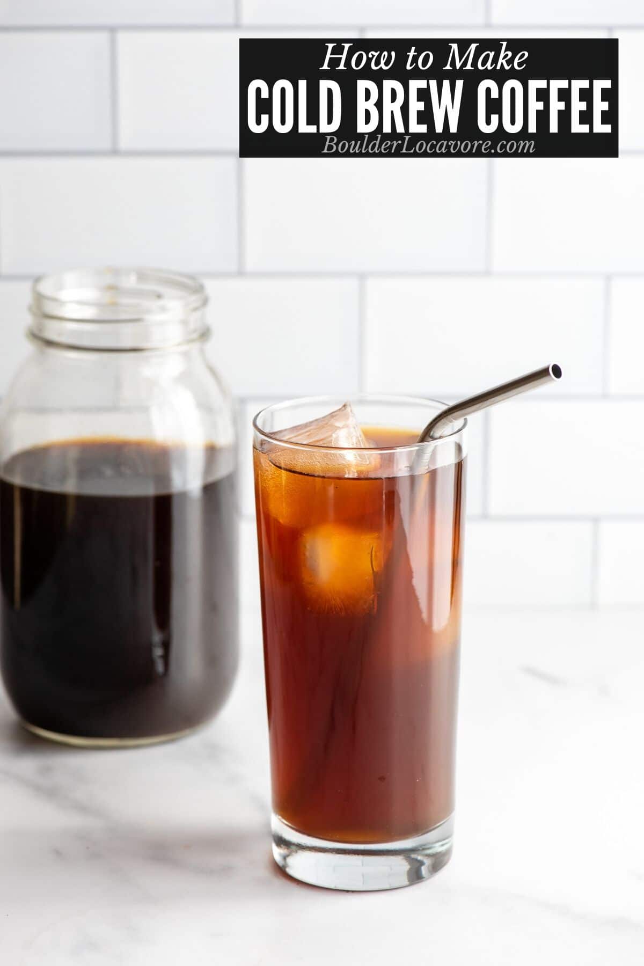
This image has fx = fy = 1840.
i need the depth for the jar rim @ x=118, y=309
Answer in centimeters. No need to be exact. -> roughly 79 centimeters
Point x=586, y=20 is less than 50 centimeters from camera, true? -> no
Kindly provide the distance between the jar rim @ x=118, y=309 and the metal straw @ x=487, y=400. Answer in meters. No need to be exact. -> roughly 0.22 meters
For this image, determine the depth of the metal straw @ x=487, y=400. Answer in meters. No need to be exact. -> roughly 0.63 meters
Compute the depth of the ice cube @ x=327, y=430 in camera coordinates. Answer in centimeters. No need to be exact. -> roughly 66 centimeters
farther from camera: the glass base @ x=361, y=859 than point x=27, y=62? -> no
